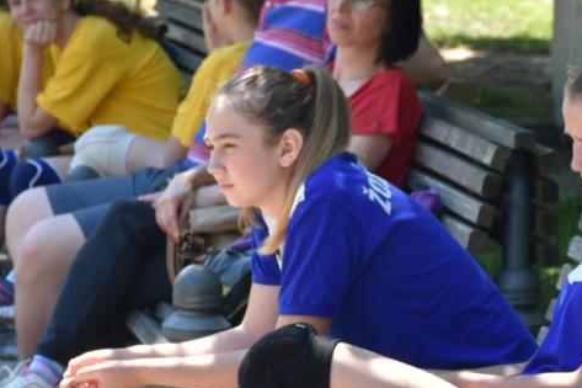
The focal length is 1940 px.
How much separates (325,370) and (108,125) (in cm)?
353

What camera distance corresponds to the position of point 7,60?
7791 mm

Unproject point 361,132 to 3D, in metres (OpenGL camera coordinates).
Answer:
(0.20, 0.17, -5.47)

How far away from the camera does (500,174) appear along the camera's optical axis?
5.08 meters

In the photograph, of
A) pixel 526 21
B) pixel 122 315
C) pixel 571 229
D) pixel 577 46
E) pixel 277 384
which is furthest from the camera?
pixel 526 21

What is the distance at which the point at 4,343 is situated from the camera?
723 cm

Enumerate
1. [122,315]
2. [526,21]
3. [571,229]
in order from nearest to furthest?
[122,315], [571,229], [526,21]

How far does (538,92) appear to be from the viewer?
500 inches

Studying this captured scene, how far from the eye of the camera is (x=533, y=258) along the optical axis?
206 inches

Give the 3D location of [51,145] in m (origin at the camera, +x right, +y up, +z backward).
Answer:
(-0.91, 0.18, -7.41)

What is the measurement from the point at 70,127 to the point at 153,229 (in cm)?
162

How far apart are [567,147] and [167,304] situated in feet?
18.2

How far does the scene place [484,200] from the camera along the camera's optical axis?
515 cm

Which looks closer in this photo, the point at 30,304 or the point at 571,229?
the point at 30,304

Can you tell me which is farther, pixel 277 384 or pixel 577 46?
pixel 577 46

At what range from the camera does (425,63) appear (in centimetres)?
585

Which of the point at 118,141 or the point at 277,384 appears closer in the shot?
the point at 277,384

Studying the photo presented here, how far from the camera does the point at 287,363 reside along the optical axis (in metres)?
3.77

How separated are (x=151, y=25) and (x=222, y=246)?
198cm

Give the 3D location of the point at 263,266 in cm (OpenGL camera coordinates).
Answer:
(-6, -17, -447)

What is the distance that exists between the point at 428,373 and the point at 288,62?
224 cm

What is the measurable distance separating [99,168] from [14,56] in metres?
1.09

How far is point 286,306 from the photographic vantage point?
418 cm
